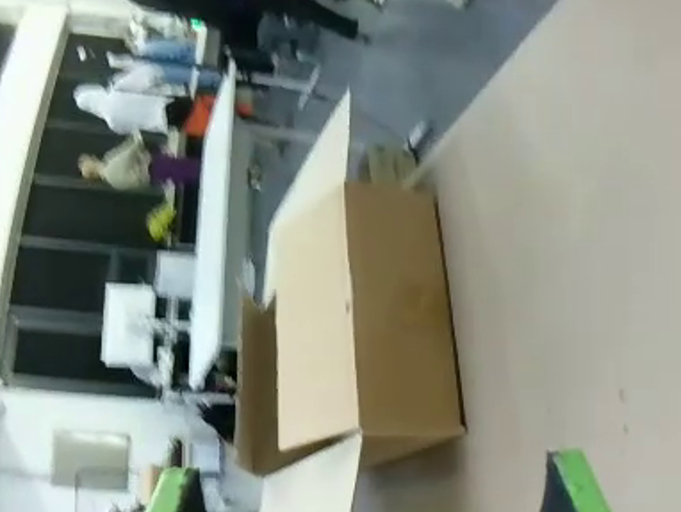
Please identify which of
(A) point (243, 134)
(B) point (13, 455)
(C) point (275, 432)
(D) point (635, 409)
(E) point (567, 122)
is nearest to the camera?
(D) point (635, 409)

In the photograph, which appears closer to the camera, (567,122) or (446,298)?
(567,122)

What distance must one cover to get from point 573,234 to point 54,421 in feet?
18.642

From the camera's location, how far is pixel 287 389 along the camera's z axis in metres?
0.610

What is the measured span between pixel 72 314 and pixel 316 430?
5.610m

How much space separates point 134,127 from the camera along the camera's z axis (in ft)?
16.591

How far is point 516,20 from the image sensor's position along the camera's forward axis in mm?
2012

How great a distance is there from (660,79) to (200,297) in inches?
83.22

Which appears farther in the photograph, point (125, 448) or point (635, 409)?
point (125, 448)

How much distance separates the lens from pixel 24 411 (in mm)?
5162

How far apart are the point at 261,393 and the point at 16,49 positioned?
6.104 m

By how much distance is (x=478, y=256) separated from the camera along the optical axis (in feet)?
1.862

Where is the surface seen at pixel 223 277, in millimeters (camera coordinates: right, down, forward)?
(-373, 67, 2037)

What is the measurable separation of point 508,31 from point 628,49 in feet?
5.889

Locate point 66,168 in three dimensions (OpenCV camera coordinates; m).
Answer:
(-2.647, -0.866, 5.842)

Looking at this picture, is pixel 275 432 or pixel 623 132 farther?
pixel 275 432

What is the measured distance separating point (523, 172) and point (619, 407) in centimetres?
21.6

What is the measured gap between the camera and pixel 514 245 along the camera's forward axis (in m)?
0.516

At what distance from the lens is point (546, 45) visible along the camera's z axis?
0.499 metres

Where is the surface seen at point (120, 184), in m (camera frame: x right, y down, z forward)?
(-2.007, -0.663, 5.641)

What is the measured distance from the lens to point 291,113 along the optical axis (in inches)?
174.81

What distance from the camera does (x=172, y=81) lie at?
4.946 metres

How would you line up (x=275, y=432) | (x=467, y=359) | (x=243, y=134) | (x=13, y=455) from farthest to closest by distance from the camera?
(x=13, y=455) → (x=243, y=134) → (x=275, y=432) → (x=467, y=359)
